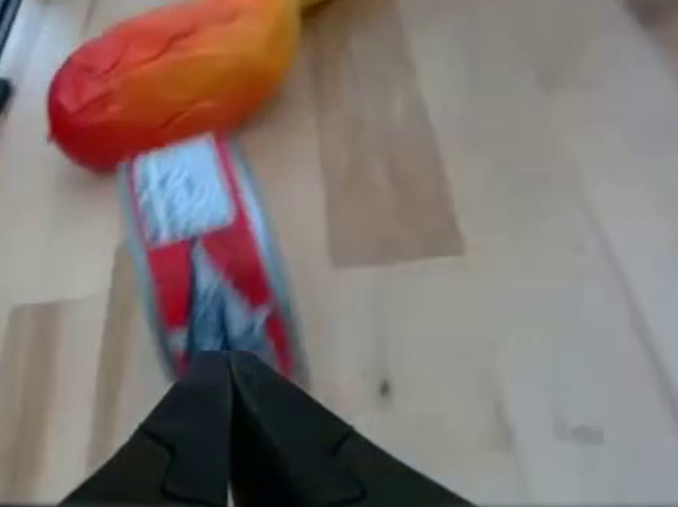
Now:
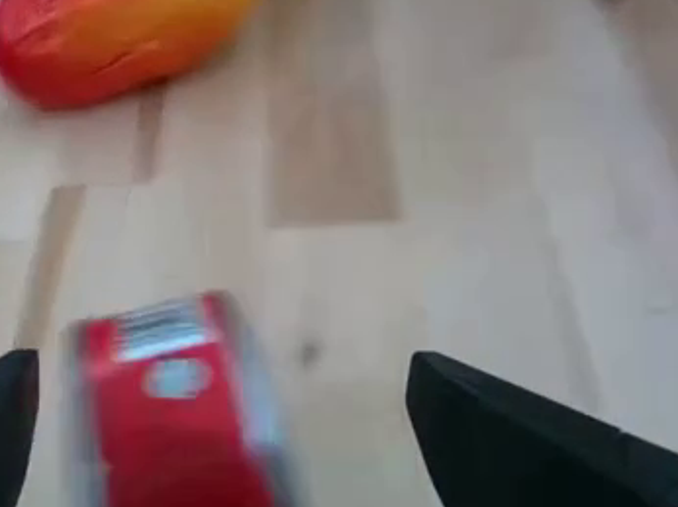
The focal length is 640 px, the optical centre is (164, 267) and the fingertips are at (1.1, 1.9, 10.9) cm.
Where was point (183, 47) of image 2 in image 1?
[232, 104]
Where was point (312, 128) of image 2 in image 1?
[364, 168]
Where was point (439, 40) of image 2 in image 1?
[481, 74]
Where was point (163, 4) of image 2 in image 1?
[211, 66]
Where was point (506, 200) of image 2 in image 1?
[568, 225]
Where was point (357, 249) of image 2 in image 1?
[422, 285]
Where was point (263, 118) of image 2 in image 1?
[315, 163]
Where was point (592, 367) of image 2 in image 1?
out of view
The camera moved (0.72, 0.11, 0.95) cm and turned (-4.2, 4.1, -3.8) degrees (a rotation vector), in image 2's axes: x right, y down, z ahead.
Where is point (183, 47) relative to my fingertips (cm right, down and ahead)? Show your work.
Same point in image 1: (232, 104)
Lens distortion: small
Corrected for the turn = (232, 104) rotated by (4.2, -4.1, 3.8) degrees = (199, 58)
Disparity in x = 199 − 183 = 16 px
Pixels from centre = 199 − 164 = 35 px
Depth = (focal length × move right − pixels from centre × move ahead) ÷ disparity = (640 × 0.72 − 35 × 0.95) ÷ 16 = (460.8 − 33.25) ÷ 16 = 427.55 ÷ 16 = 26.7 cm
Right of the camera = (x − centre x) × depth ÷ focal length = (183 − 164) × 26.7 ÷ 640 = 0.8 cm
Down from the camera = (y − centre y) × depth ÷ focal length = (47 − 267) × 26.7 ÷ 640 = -9.2 cm
From the fingertips = (right, down, depth) − fingertips = (0.8, -9.2, 26.7) − (1.1, 1.9, 10.9) = (-0.3, -11.1, 15.8) cm
Between the fingers? no
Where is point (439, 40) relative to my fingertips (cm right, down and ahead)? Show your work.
Same point in image 1: (481, 74)
Lens distortion: small
Corrected for the turn = (481, 74) rotated by (4.2, -4.1, 3.8) degrees = (446, 49)
Disparity in y = 49 − 40 = 9 px, too small to triangulate
Depth ≈ 26.4 cm
Right of the camera ≈ 11.5 cm
Down from the camera ≈ -9.5 cm
From the fingertips = (right, down, depth) − fingertips = (11.5, -9.5, 26.4) − (1.1, 1.9, 10.9) = (10.4, -11.4, 15.5) cm
Between the fingers? no
